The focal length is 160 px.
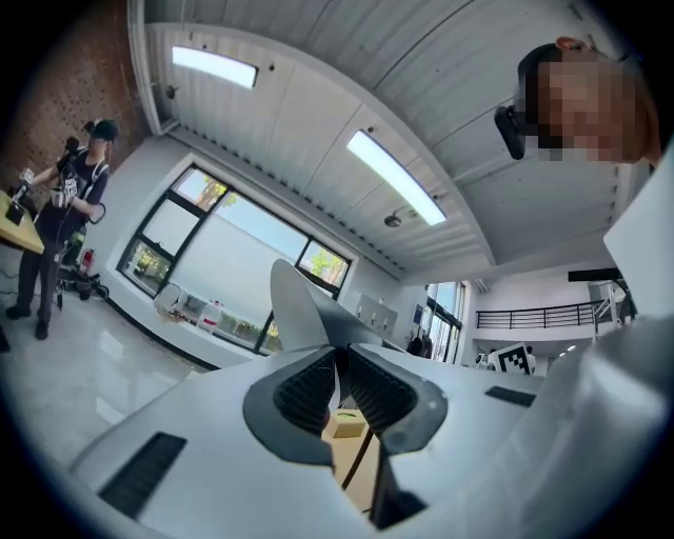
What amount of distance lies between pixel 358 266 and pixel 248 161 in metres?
2.665

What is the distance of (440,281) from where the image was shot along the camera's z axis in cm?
267.0

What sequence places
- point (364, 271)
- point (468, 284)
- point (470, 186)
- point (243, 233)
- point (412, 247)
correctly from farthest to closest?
point (468, 284)
point (364, 271)
point (412, 247)
point (243, 233)
point (470, 186)

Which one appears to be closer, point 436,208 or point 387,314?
point 436,208

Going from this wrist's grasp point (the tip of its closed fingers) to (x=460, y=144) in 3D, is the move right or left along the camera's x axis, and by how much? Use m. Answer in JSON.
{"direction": "right", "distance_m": 1.074}

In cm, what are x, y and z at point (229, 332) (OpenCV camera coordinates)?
(-165.4, 96.7, 200.6)

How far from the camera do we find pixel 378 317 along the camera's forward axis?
2.433 metres

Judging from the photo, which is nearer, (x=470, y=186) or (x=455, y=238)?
(x=470, y=186)

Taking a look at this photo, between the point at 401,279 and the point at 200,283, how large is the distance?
3.780 m

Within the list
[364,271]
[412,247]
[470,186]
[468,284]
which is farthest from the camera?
[468,284]

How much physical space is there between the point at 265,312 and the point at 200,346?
3.493 feet

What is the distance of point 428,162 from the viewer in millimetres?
1115

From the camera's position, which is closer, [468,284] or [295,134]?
[295,134]

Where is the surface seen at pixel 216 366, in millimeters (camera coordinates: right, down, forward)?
(-1646, 1330, 1605)

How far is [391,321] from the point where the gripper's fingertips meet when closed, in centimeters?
274.5

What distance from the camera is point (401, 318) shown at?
336.2cm

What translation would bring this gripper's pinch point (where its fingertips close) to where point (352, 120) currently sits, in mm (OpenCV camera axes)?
(113, -1457, 1076)

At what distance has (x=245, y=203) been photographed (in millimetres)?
2406

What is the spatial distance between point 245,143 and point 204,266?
1912 millimetres

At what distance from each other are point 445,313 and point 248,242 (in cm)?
582.5

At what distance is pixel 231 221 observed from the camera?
7.379ft

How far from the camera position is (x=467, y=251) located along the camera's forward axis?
213.1 centimetres

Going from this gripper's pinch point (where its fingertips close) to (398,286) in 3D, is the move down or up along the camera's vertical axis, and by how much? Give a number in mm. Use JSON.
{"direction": "down", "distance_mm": 378}

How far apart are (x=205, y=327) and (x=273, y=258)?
57.07 inches

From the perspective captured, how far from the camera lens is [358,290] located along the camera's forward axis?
2.913 metres

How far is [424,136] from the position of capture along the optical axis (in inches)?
42.85

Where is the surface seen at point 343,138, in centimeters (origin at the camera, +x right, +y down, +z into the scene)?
(4.5, -135.4, 138.9)
